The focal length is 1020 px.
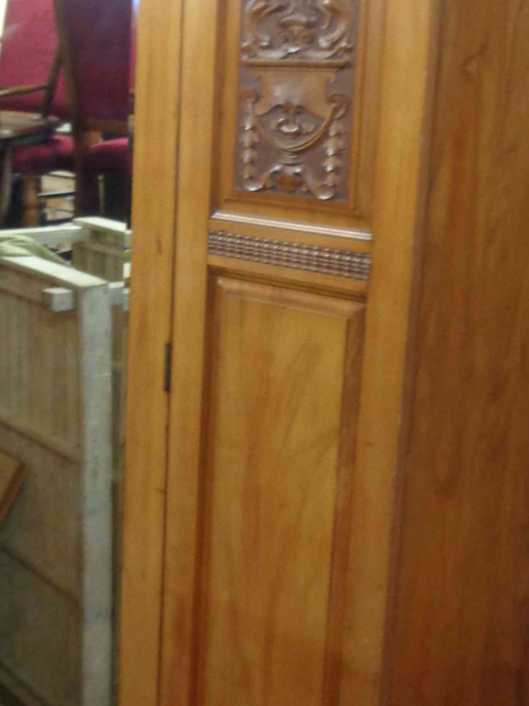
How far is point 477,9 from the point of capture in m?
1.00

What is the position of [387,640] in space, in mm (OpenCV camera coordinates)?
(132, 307, 1147)

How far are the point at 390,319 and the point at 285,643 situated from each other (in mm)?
427

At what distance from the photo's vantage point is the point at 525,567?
131cm

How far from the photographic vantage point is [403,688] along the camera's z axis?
46.8 inches

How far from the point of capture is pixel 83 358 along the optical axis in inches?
57.7

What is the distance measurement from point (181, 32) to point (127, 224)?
28 cm

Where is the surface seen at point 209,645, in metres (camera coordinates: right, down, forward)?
(-0.07, 0.36, 1.32)

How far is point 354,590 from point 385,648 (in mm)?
69

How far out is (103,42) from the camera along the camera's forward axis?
51.5 inches

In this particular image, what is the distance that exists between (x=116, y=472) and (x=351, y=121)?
61cm

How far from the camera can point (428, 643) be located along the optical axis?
1205mm

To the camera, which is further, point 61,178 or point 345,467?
point 61,178

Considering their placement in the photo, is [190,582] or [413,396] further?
[190,582]

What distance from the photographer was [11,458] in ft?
5.35

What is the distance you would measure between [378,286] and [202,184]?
0.84 feet

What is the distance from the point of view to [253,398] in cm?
119

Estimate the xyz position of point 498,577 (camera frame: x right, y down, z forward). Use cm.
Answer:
(28, 27, 127)

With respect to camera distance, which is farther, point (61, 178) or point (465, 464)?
point (61, 178)

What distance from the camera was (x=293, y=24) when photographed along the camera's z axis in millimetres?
1049

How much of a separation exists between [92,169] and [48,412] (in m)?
0.39
